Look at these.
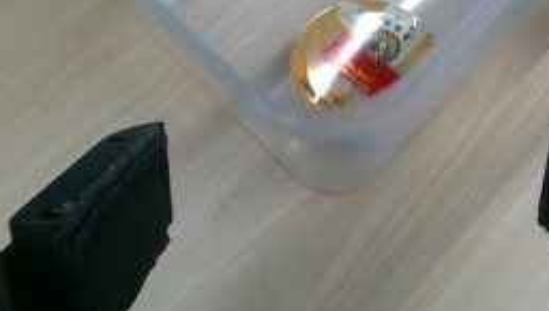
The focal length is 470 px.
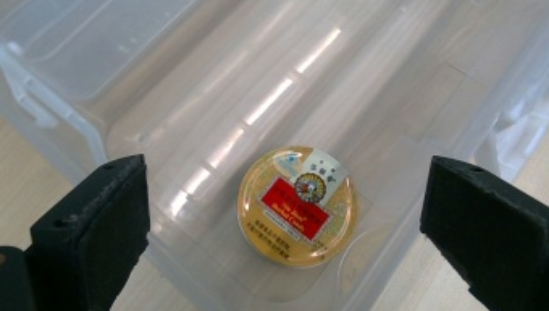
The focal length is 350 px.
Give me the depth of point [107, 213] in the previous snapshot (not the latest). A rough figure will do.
3 inches
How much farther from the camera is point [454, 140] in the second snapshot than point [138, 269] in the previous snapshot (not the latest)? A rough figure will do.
6 inches
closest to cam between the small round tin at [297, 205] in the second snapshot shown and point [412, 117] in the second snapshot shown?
The small round tin at [297, 205] in the second snapshot shown
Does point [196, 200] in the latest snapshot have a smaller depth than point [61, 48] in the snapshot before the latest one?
Yes
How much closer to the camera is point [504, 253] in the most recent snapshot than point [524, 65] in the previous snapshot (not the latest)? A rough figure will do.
6 inches
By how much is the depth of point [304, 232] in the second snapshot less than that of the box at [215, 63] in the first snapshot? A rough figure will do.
2 inches
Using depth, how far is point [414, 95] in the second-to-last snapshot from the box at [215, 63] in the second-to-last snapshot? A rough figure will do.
4 inches
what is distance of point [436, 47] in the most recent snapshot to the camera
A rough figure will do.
11 inches
